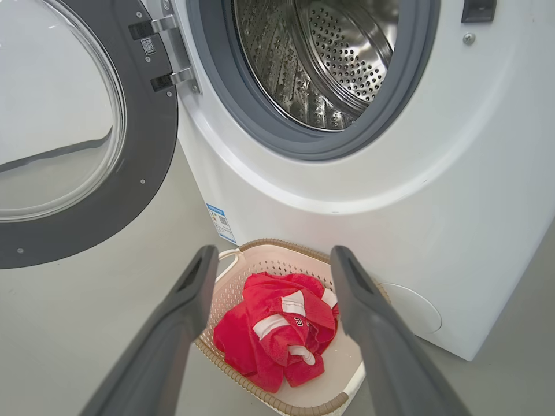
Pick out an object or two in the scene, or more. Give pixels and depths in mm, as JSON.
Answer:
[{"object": "clothes", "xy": [274, 334], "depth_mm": 410}]

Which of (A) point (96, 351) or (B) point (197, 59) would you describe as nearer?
(B) point (197, 59)

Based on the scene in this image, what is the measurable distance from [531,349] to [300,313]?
37.7cm

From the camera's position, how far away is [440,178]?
11.71 inches

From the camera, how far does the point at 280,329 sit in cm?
41.0

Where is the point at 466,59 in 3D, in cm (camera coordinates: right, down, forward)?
(15.7, -12.4, 24.8)

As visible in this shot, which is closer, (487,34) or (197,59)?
(487,34)

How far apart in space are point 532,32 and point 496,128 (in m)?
0.071

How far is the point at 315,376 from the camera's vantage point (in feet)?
1.411

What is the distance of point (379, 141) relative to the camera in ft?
1.118

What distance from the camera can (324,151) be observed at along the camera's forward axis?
15.63 inches

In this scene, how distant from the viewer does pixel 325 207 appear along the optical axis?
437mm

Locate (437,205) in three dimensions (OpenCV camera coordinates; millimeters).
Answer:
(172, -3, 314)

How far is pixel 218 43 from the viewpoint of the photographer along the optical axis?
0.444 m

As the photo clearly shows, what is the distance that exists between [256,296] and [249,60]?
1.314 feet

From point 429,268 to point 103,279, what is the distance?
78.1 centimetres

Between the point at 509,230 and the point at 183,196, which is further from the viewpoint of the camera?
the point at 183,196

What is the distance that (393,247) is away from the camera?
38.3 centimetres
